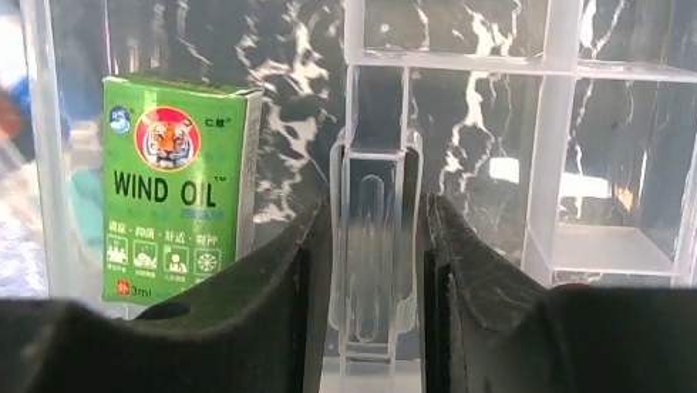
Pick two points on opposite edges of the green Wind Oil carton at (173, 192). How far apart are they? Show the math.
True span ≈ 3.4 cm
Edges: (103, 188), (252, 198)
Span in the image = √((252 - 103)² + (198 - 188)²) = 149 px
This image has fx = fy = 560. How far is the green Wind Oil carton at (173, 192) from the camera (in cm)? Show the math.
Distance from the camera = focal length · true span / span in the image = 560 · 3.4 / 149 = 12.8 cm
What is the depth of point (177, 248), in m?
0.134
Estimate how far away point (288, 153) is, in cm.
31.9
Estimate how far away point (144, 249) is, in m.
0.134
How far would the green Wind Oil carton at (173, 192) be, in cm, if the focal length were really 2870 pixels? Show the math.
Distance from the camera = focal length · true span / span in the image = 2870 · 3.4 / 149 = 65.5 cm
